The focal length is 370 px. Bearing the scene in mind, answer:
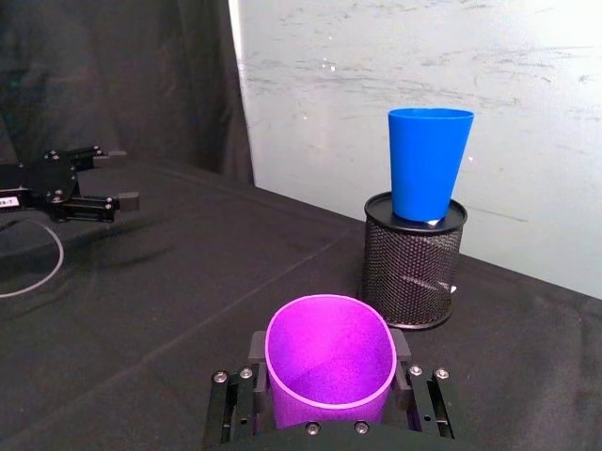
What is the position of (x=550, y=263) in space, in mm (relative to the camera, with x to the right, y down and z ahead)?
(425, 64, 623)

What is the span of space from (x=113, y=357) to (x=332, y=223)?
319 millimetres

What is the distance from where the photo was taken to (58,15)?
0.694m

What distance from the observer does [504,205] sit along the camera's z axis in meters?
0.643

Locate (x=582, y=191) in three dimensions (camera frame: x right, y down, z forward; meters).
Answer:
(0.428, -0.053, 0.555)

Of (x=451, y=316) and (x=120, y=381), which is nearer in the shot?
(x=120, y=381)

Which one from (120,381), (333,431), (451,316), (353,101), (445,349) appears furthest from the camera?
(353,101)

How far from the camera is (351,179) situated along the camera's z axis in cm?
87.1

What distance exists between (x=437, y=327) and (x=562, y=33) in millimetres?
472

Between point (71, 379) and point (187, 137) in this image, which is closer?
point (71, 379)

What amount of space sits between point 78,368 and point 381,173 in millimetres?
663

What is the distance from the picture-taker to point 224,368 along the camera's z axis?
0.287 metres

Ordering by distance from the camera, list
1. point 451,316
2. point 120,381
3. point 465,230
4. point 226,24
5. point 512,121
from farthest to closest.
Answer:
1. point 226,24
2. point 465,230
3. point 512,121
4. point 451,316
5. point 120,381

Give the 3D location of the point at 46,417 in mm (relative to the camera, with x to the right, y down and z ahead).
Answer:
(-173, 131, 250)

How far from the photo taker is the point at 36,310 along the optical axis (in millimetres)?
355

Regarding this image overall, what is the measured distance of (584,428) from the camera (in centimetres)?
23.7

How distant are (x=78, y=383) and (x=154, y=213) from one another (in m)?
0.327

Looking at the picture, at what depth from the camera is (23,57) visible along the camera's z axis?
68.3cm

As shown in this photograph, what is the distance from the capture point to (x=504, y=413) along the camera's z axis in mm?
247

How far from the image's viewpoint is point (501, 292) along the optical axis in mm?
369

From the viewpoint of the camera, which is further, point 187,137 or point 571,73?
point 187,137

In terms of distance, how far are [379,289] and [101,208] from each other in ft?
0.886

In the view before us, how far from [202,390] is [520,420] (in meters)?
0.218
